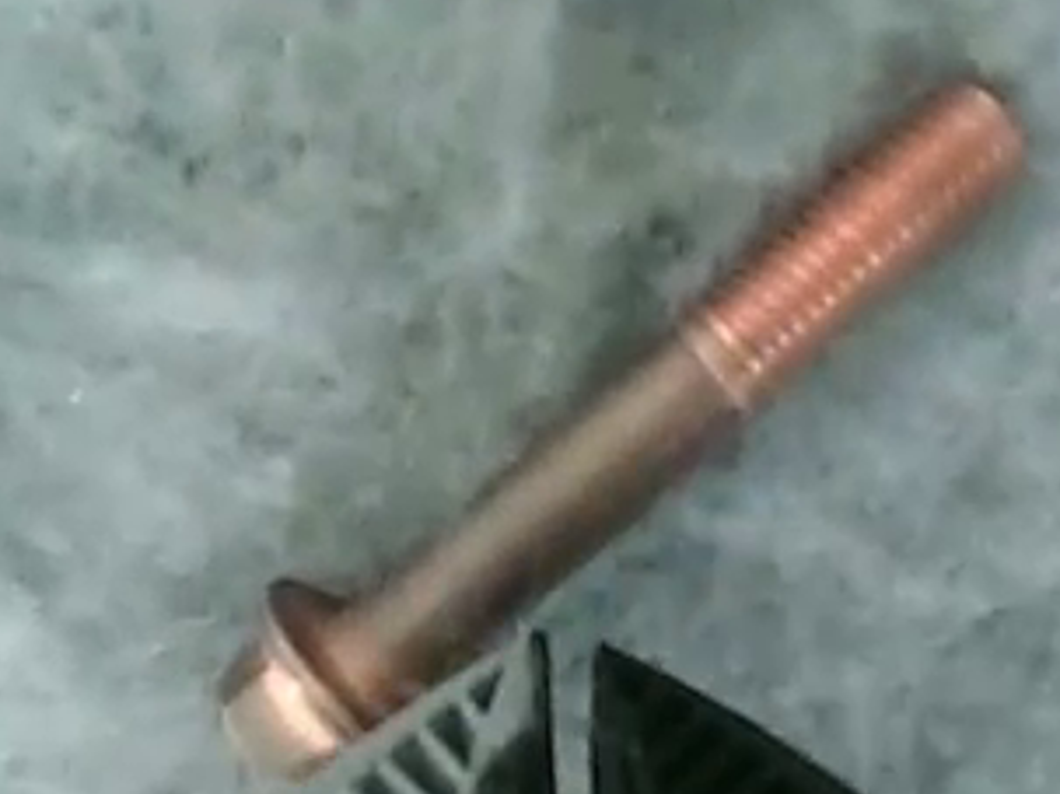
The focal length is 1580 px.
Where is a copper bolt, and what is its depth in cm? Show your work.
Pixel: (662, 386)
Opposite edges: (229, 729), (1023, 132)
Span in the image = √((1023 - 229)² + (729 - 132)²) = 993 px
Real span ≈ 8.2 cm
Distance = focal length · real span / span in the image = 1580 · 8.2 / 993 = 13.0 cm
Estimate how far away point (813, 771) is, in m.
0.12
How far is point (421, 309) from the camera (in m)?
0.13
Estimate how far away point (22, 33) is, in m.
0.12
